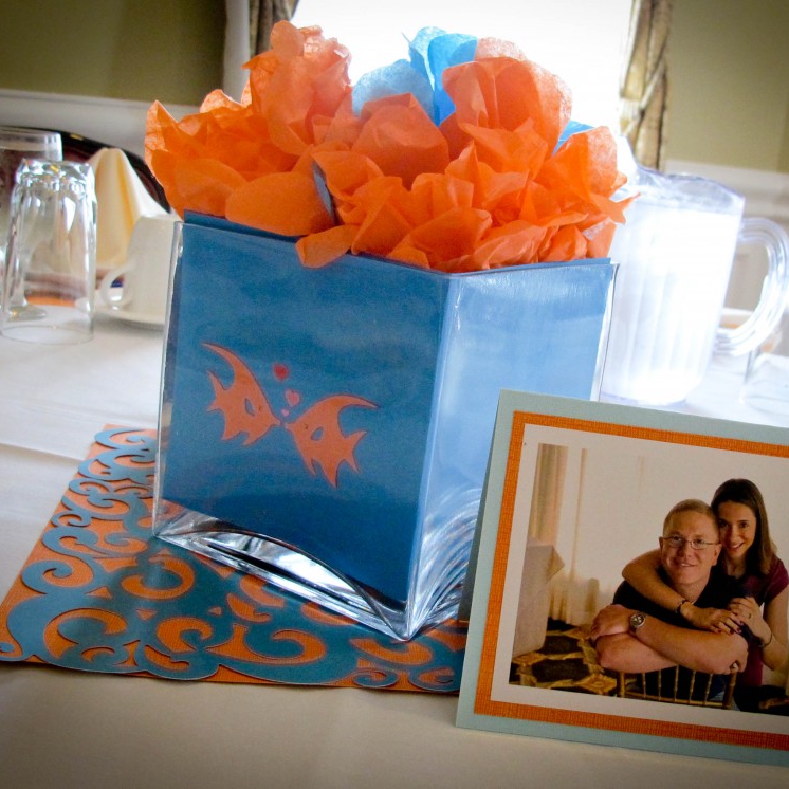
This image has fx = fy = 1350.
Looking through the camera, the blue paper lining vase at [352, 413] is about 55.1 cm away.
In this image, the depth of the orange and blue swirl placemat at [183, 602] is roughly 56.1 cm.
From the viewpoint of this photo, the framed photo card at [698, 557] is 51.9 cm away.
The picture puts the point at [744, 675] at a depth of 51.6 cm.
The point at [494, 67] appears at a camera distance of 53.4 cm.
